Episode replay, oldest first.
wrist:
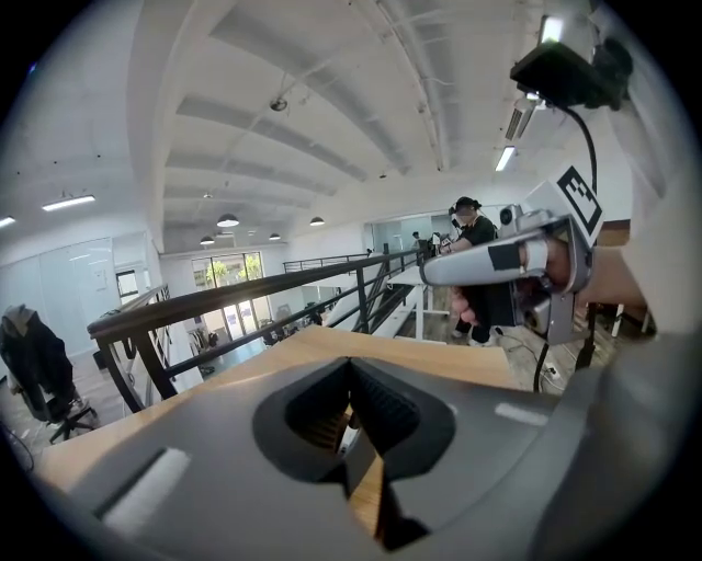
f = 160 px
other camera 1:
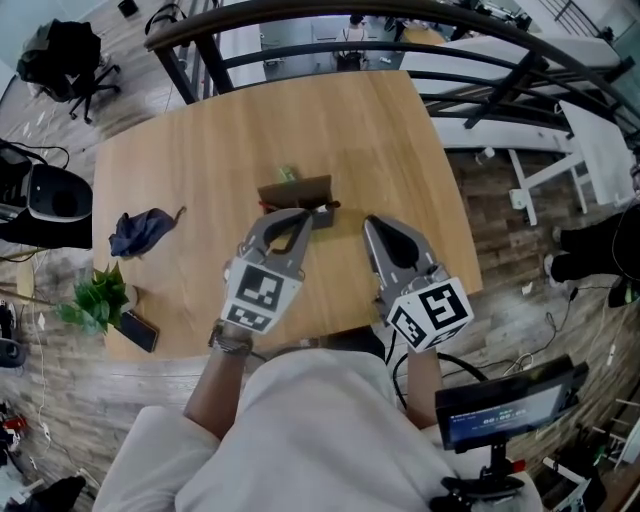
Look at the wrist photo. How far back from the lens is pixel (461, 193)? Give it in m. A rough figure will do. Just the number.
3.9
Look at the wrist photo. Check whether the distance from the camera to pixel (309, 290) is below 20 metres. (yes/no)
yes
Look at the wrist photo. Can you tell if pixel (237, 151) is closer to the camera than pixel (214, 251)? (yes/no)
yes
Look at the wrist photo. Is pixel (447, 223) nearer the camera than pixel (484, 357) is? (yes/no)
no
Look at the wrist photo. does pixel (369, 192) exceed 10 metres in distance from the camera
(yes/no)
no
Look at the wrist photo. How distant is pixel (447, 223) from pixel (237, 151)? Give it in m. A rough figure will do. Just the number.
6.3
